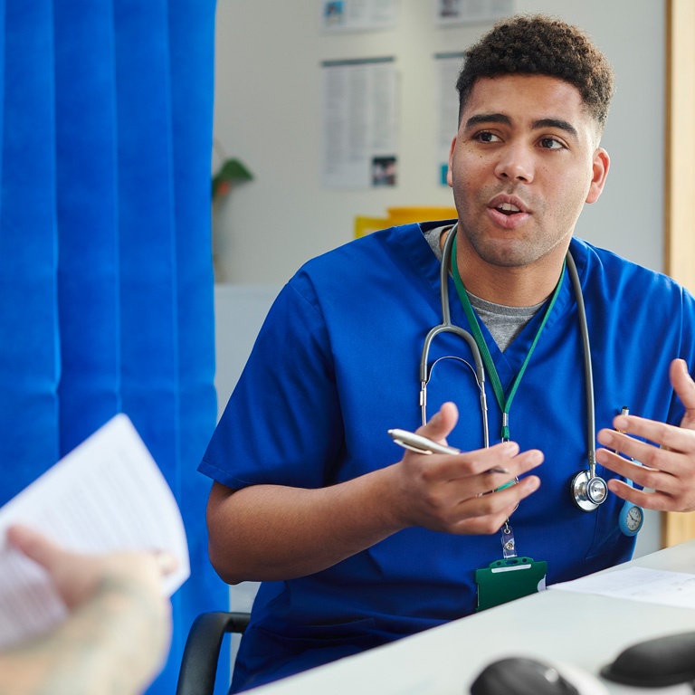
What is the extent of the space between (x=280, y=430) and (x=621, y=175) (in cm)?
133

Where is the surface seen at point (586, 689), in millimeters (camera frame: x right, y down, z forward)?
(144, 205, 462)

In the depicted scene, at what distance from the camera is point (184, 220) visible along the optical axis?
1.46 metres

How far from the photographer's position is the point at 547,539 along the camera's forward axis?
1.01 meters

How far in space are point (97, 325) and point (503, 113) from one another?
71cm

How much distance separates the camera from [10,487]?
45.4 inches

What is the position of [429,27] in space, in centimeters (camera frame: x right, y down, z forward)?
(25, -97, 234)

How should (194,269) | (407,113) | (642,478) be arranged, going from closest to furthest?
1. (642,478)
2. (194,269)
3. (407,113)

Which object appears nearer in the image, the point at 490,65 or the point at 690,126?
the point at 490,65

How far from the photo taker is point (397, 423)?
3.29 ft

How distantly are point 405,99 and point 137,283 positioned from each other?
132 centimetres

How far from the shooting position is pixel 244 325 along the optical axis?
2096mm

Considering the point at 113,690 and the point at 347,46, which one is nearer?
the point at 113,690

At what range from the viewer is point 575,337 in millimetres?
1115

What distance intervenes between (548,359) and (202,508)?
0.77 m

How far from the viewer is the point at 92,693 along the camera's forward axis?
1.21 ft

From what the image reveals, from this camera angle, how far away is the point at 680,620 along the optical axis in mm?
679

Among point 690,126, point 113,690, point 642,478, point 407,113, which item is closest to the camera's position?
point 113,690

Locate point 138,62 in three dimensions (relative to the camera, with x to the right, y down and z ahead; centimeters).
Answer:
(-36, -49, 133)

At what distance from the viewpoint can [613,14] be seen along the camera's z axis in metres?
1.92

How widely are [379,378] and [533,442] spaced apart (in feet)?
0.74

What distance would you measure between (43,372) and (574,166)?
0.84 meters

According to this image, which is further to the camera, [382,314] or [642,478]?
[382,314]
